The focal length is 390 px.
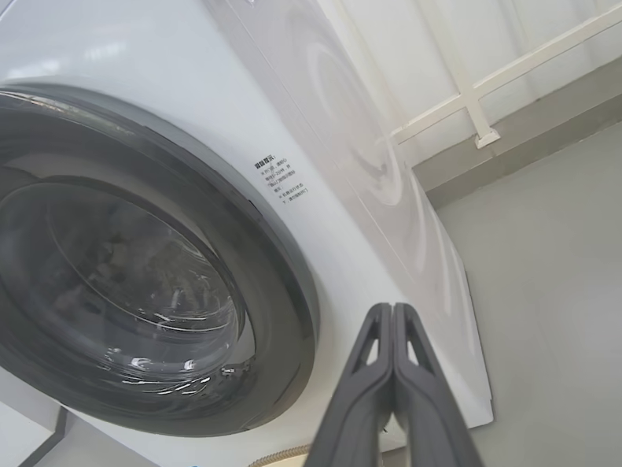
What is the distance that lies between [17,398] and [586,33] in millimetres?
2228

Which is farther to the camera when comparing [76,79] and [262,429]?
[262,429]

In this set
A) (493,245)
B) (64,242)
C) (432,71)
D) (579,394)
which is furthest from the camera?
(432,71)

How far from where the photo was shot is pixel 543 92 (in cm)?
103.8

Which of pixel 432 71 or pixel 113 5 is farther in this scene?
pixel 432 71

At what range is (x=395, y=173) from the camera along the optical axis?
0.587m

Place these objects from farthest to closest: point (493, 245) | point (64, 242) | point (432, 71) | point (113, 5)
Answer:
point (432, 71) → point (493, 245) → point (64, 242) → point (113, 5)

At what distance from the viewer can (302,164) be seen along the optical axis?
35.4cm

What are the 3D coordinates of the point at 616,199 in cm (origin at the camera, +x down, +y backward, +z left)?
(-7.3, -69.1, -62.6)

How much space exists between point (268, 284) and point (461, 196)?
0.848 m

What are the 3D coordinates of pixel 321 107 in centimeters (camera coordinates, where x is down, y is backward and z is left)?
(-13.7, -43.0, -1.2)

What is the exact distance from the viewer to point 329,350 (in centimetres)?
47.1

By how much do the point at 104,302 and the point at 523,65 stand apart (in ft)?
3.511

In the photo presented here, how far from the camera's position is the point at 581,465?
0.390 meters

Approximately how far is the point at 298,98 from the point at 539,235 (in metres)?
0.641

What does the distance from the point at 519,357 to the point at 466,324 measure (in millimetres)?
102

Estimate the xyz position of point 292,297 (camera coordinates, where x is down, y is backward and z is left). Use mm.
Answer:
(64, -386, 18)

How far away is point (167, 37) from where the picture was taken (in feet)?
1.057

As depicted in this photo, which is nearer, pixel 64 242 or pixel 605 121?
pixel 64 242

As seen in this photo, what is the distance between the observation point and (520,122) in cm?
104.3

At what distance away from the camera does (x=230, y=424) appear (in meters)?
0.520

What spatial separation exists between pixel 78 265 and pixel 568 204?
3.002 ft

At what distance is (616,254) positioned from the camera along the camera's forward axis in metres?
0.593
